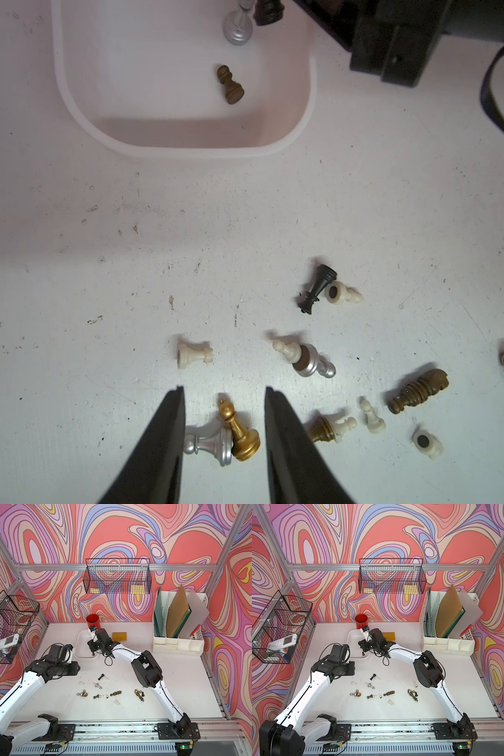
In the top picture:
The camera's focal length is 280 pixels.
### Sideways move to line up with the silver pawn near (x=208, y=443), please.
11 millimeters to the left.

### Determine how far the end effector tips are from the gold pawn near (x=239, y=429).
Roughly 156 millimeters.

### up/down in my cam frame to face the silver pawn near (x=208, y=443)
Down.

